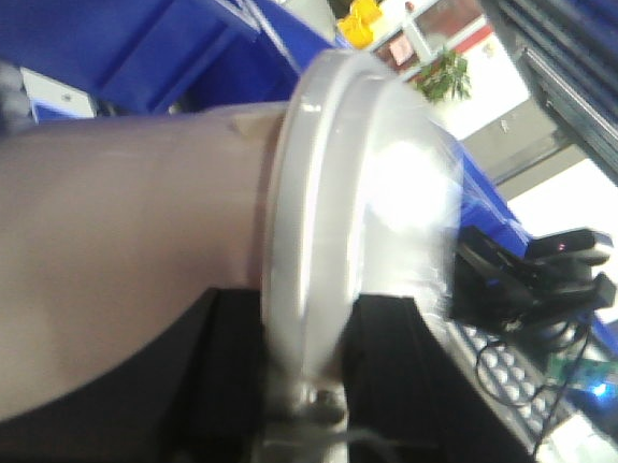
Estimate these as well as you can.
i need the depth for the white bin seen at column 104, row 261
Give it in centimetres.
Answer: 13.4 centimetres
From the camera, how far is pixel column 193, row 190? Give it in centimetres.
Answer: 13.2 centimetres
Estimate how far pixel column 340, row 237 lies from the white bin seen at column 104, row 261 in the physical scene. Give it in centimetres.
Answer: 6.4 centimetres
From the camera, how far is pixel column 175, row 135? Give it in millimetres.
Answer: 147 millimetres
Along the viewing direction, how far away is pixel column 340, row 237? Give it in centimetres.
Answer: 10.7 centimetres
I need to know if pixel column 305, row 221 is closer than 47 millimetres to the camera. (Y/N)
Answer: N
